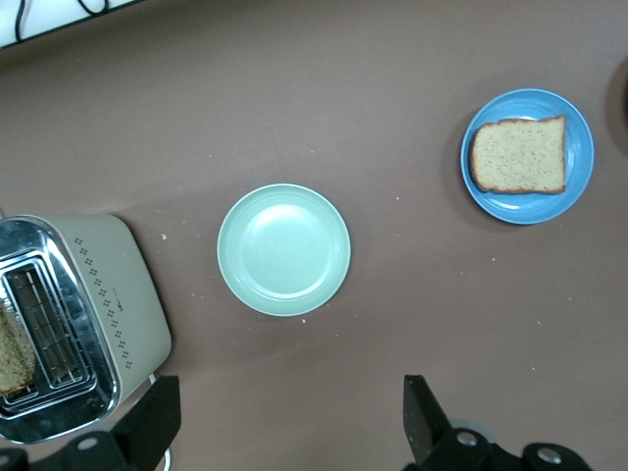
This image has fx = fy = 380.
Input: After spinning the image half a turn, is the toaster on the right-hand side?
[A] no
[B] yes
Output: B
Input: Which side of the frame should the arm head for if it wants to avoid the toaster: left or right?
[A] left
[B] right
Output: B
